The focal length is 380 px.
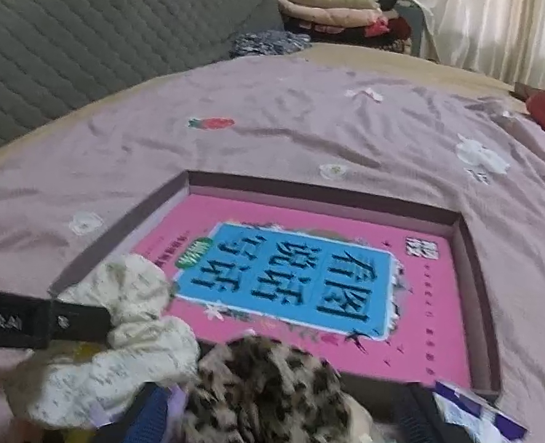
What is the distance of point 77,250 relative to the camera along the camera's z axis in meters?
0.329

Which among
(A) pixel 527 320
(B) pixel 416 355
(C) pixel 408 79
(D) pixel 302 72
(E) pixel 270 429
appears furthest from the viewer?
(C) pixel 408 79

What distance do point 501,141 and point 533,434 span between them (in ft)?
1.887

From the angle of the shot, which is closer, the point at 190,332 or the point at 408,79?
the point at 190,332

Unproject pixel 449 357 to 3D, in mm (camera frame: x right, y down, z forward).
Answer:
(118, 87, 220)

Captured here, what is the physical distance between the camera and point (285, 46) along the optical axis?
1.360 meters

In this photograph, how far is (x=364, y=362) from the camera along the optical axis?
221 mm

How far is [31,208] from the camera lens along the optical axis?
37.8 centimetres

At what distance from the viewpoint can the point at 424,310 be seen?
264 millimetres

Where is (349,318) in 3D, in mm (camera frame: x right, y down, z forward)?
(54, 68, 258)

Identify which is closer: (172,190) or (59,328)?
(59,328)

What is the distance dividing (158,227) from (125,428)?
296 millimetres

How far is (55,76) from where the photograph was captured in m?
0.668

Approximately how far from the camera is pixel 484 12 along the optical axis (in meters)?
2.044

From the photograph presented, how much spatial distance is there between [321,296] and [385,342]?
0.062m

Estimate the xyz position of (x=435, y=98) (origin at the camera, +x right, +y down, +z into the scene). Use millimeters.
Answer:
(374, -303, 804)

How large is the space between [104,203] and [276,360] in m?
0.347

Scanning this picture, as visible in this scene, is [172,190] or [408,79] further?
[408,79]

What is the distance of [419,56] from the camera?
7.728ft

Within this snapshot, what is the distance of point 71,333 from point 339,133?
0.487m

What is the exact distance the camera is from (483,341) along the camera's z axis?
0.687ft

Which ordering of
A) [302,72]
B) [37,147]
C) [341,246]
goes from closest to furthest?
[341,246] → [37,147] → [302,72]

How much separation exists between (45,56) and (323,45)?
1.234m
